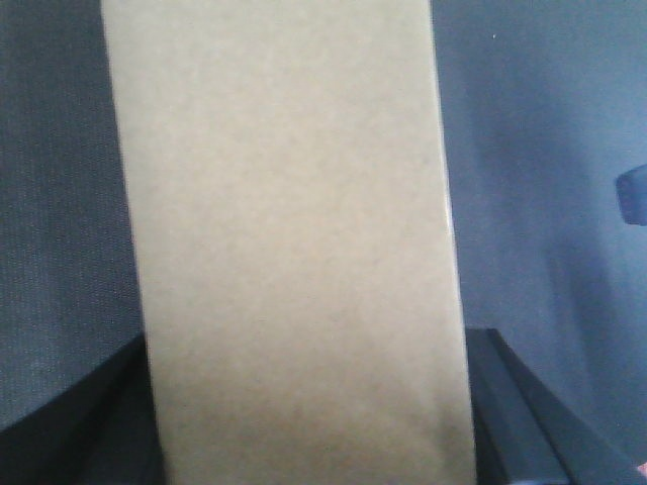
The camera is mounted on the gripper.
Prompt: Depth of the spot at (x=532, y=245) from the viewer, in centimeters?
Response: 39.9

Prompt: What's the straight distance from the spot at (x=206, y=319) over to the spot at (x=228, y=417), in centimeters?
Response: 1.5

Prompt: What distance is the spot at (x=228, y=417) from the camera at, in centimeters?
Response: 7.6

